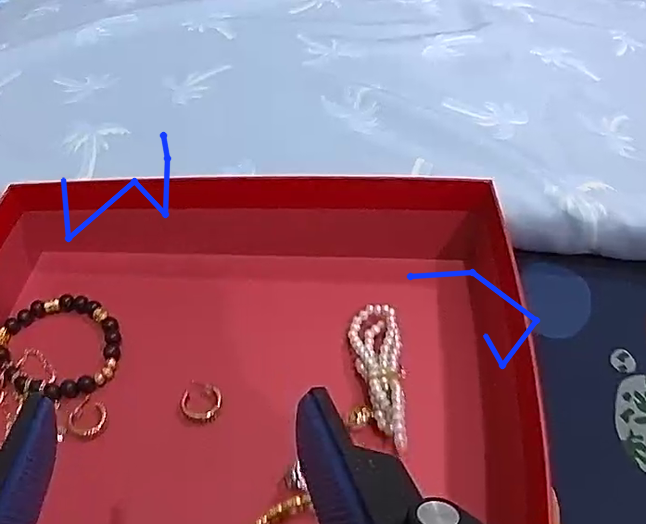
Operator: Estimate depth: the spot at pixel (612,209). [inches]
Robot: 10.4
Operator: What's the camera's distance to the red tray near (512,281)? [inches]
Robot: 8.4
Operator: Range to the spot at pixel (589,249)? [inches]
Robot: 10.6
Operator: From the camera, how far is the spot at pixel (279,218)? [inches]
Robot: 10.6
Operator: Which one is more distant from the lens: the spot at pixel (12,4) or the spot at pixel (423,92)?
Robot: spot at pixel (12,4)
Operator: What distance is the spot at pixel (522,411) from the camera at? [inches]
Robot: 7.3
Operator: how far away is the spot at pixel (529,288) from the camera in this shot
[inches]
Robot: 10.7
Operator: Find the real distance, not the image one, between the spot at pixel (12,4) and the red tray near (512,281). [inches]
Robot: 21.8
